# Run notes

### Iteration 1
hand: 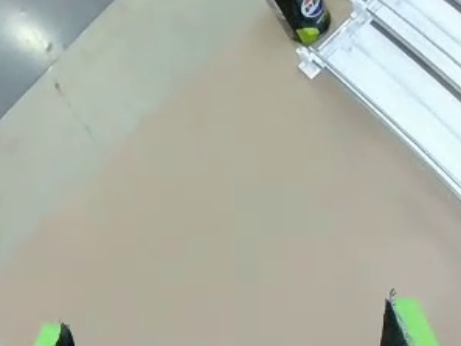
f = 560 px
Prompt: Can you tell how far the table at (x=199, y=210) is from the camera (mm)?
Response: 584 mm

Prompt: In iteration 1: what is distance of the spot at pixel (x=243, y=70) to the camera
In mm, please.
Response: 605 mm

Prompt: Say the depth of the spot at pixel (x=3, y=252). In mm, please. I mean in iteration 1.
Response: 1781 mm


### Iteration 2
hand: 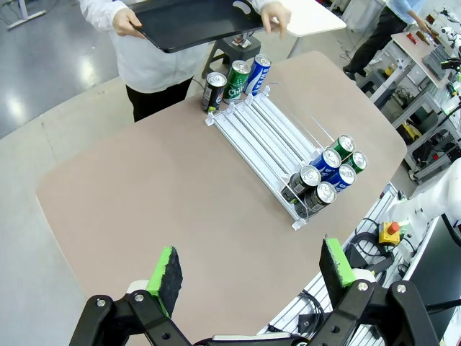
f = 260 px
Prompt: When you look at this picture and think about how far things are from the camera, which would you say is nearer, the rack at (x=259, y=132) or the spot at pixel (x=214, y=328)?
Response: the spot at pixel (x=214, y=328)


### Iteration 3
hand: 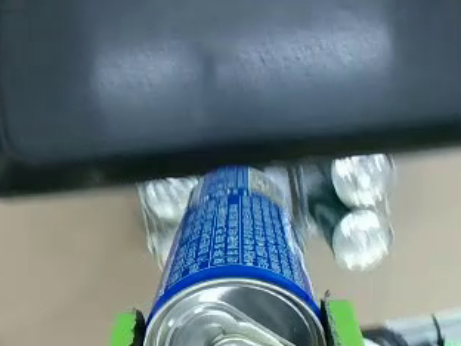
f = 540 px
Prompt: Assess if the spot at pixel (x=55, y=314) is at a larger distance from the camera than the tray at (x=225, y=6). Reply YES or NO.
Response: YES

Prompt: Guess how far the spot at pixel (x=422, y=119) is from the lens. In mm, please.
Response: 358 mm

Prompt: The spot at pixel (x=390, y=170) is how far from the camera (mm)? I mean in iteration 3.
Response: 416 mm

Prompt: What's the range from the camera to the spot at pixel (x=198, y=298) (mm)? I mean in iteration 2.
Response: 516 mm

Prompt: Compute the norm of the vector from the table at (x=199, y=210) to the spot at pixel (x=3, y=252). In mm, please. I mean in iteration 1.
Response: 1421 mm

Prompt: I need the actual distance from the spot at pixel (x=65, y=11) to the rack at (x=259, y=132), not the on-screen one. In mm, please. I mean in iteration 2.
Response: 2835 mm

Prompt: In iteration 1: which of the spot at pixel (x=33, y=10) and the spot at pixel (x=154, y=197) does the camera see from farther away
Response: the spot at pixel (x=33, y=10)

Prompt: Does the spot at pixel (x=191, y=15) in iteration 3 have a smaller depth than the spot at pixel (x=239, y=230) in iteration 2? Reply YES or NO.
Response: YES

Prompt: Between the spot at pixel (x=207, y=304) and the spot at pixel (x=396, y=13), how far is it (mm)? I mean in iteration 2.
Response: 2526 mm

